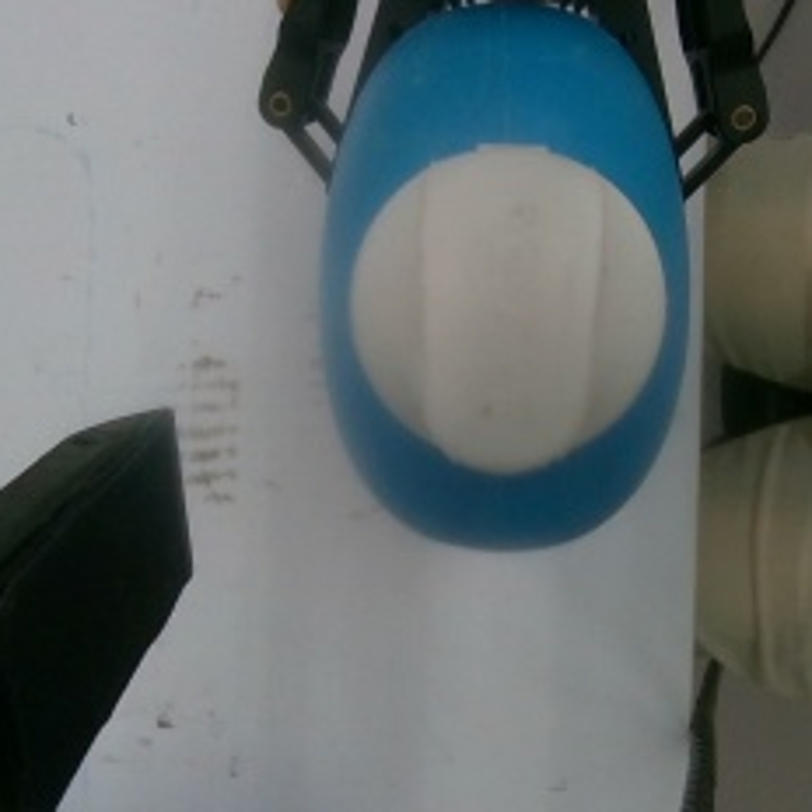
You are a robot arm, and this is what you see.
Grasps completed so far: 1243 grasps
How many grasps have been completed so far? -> So far, 1243 grasps have been completed.
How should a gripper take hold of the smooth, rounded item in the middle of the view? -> Gently and evenly, from both sides.
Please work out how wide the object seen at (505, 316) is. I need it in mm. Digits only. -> 34
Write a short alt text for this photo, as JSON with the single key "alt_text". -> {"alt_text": "A rounded blue object with a white oval panel, near a black gripper above a marked white surface."}
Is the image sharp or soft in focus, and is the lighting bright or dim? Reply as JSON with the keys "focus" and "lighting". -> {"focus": "soft", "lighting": "dim"}
